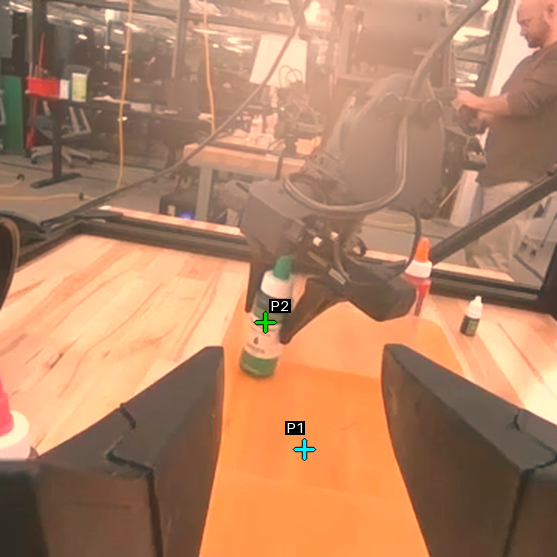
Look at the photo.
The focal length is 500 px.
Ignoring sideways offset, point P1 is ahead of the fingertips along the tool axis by 21.5 centimetres.
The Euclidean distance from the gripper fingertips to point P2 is 32.2 centimetres.
